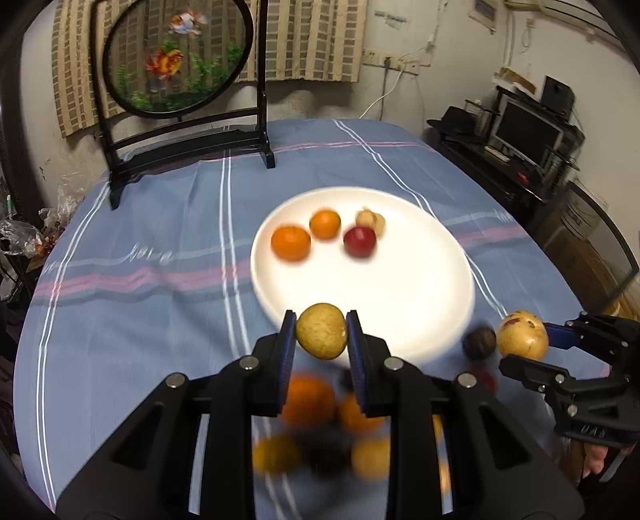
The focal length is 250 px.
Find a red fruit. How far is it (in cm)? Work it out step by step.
Location: (359, 239)
Edges: (343, 242), (376, 242)
Size in pixels = 376 - 343 = 33 px
Actual size ≈ 3.7 cm
Depth = focal length * actual size / size in pixels = 250 * 3.7 / 33 = 28.0 cm
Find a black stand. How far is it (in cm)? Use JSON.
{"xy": [152, 161], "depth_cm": 39.8}
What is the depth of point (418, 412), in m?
0.054
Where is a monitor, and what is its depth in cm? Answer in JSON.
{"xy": [514, 134], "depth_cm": 97.4}
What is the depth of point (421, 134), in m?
1.247
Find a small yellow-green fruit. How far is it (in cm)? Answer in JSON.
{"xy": [321, 327], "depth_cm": 10.7}
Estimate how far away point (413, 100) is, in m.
1.093
